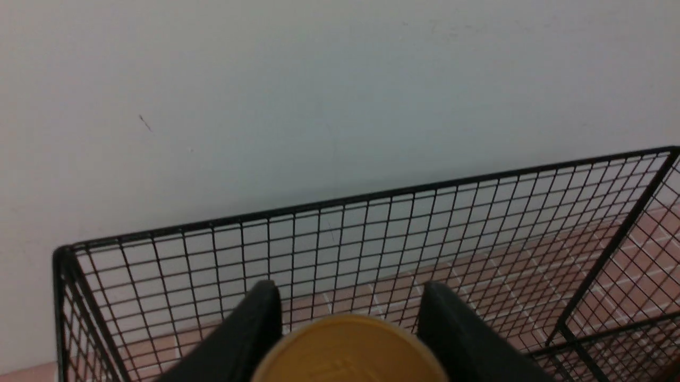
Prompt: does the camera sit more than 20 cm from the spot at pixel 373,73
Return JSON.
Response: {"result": true}

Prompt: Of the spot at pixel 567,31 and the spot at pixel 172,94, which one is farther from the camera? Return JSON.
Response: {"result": "spot at pixel 567,31"}

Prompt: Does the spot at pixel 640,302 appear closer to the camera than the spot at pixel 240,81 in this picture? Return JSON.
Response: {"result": false}

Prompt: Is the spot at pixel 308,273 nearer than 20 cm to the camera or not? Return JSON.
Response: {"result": false}

